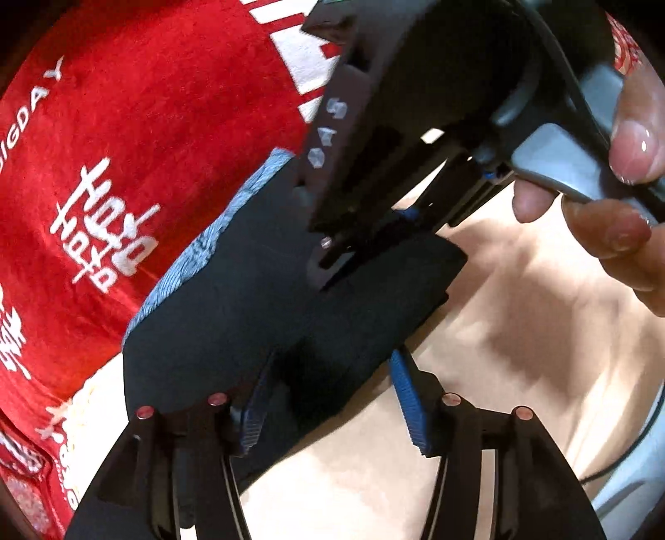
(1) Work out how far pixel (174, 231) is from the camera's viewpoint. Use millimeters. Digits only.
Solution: 246
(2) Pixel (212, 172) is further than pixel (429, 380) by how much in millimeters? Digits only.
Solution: 131
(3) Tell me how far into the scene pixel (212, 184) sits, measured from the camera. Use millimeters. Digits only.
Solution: 236
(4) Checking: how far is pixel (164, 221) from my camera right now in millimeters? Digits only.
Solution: 231
